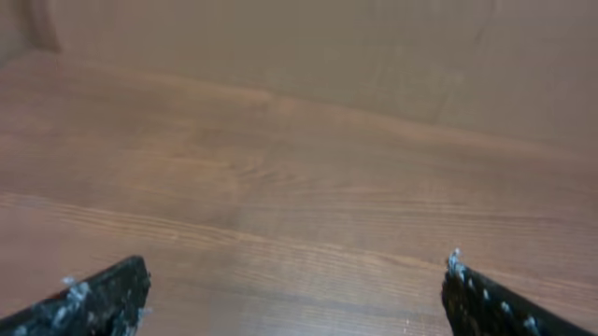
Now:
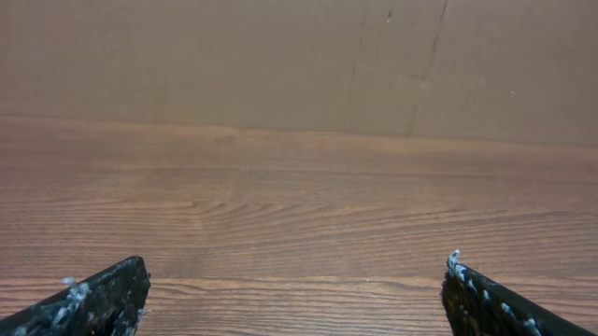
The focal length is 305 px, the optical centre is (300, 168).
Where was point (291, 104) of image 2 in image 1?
[326, 78]
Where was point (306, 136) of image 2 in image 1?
[335, 111]
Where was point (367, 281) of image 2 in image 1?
[367, 253]
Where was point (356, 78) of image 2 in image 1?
[391, 62]
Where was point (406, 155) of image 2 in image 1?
[426, 143]
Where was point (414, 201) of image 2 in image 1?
[422, 189]
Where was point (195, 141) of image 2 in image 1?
[234, 104]
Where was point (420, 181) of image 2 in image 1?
[433, 171]
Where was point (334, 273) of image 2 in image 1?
[341, 243]
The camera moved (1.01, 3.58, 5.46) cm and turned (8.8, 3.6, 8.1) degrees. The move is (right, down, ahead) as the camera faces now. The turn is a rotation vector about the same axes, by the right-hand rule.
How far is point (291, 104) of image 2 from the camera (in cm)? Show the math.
In image 1: (326, 78)
Lens distortion: small
With the camera's turn undone = (326, 78) rotated by (-8.8, -3.6, -8.1) degrees = (297, 126)
Disparity in y = 126 - 104 = 22 px
Pixels from centre = 126 - 168 = -42 px
Depth = (focal length * move down - pixels from centre * move ahead) / disparity = (305 * 3.58 - (-42) * 5.46) / 22 = (1091.9 - (-229.32)) / 22 = 1321.22 / 22 = 60.1 cm
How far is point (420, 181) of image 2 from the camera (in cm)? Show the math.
In image 1: (433, 171)
Lens distortion: small
With the camera's turn undone = (433, 171) rotated by (-8.8, -3.6, -8.1) degrees = (414, 200)
Disparity in y = 200 - 181 = 19 px
Pixels from centre = 200 - 168 = 32 px
Depth = (focal length * move down - pixels from centre * move ahead) / disparity = (305 * 3.58 - 32 * 5.46) / 19 = (1091.9 - 174.72) / 19 = 917.18 / 19 = 48.3 cm
